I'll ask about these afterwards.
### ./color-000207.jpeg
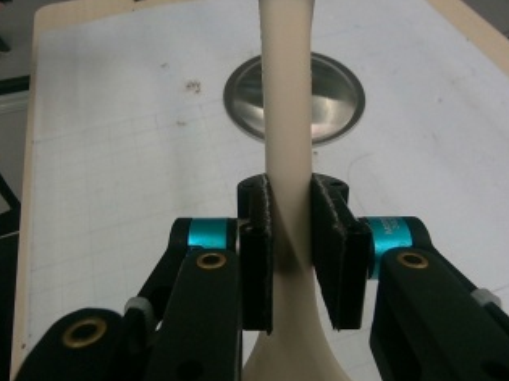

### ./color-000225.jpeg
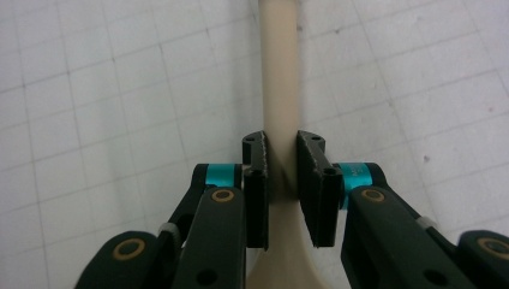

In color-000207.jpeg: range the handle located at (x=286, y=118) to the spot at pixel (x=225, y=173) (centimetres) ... 23.4
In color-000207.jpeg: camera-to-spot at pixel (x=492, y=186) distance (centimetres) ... 31.0
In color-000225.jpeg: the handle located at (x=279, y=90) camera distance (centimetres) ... 9.2
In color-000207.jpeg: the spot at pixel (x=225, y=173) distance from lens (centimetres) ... 32.0
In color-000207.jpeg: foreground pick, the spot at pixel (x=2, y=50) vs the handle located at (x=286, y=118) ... handle located at (x=286, y=118)
